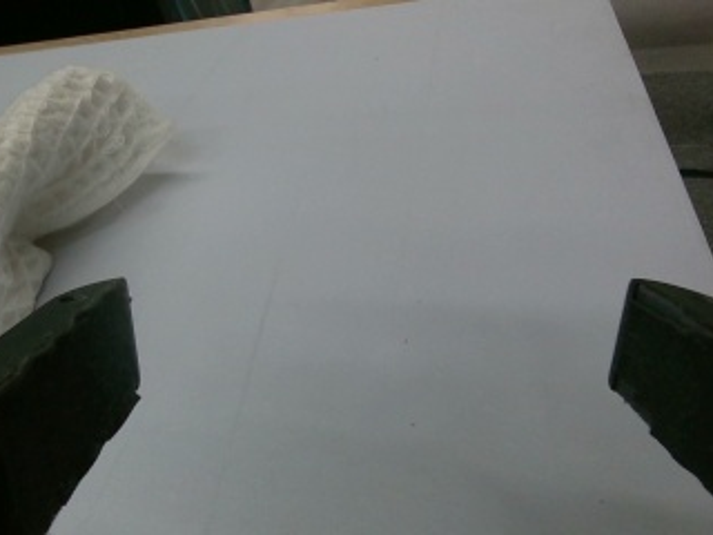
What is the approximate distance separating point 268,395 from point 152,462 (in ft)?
0.133

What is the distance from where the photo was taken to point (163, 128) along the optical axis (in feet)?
0.820

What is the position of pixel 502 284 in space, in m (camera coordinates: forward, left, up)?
(0.173, -0.051, -0.006)

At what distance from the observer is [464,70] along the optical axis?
0.939 feet

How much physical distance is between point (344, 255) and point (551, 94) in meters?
0.145

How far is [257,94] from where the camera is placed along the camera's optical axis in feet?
1.020

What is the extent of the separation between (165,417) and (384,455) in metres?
0.074

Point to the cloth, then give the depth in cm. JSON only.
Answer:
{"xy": [5, 235], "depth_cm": 20.0}

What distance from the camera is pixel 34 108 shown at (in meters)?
0.208

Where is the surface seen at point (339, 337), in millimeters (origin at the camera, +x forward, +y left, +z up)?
(169, 6, -24)

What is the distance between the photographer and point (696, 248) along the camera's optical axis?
0.556 feet

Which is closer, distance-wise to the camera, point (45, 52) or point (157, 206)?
point (157, 206)

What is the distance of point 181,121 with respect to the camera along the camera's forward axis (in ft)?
1.001

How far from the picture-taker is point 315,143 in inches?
10.16

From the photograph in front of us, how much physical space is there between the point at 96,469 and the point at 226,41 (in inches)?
13.65

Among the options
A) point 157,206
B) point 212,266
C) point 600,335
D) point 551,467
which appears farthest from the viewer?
point 157,206

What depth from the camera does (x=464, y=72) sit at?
0.285m

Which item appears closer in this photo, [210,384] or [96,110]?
[210,384]
